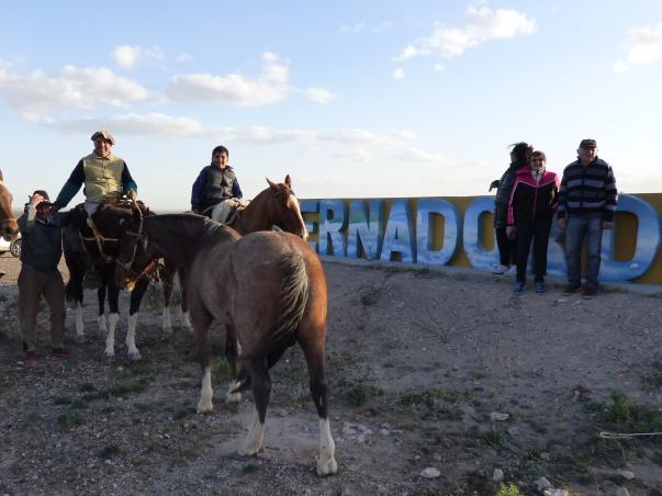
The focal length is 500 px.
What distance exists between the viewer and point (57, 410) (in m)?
5.31

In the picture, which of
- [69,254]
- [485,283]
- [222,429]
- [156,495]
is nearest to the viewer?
[156,495]

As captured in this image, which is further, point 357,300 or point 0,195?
point 357,300

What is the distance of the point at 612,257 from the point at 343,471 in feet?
22.2

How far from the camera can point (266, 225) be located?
23.3 feet

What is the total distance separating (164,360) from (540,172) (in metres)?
6.99

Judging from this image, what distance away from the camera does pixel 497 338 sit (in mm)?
7838

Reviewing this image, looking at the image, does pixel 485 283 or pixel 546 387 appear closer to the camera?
pixel 546 387

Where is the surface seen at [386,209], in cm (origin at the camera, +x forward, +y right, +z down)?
(1259, 134, -96)

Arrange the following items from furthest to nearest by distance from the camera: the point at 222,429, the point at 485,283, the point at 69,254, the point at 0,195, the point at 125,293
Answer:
1. the point at 125,293
2. the point at 485,283
3. the point at 69,254
4. the point at 0,195
5. the point at 222,429

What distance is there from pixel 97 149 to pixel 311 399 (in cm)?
530

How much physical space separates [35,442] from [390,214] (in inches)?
369

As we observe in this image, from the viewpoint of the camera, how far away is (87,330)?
9044 millimetres

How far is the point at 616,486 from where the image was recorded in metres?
4.30

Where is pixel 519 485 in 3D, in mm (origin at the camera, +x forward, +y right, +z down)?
(4228, 1500, 1910)

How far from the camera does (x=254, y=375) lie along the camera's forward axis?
13.8 feet

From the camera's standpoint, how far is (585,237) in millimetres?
8916

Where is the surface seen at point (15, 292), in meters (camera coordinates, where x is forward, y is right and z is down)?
(12.58, -8.36, 1.18)

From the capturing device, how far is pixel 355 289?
1094 centimetres

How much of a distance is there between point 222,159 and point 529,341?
5851mm

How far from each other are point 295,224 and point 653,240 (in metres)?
5.85

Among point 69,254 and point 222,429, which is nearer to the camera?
point 222,429

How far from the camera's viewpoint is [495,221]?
976 centimetres
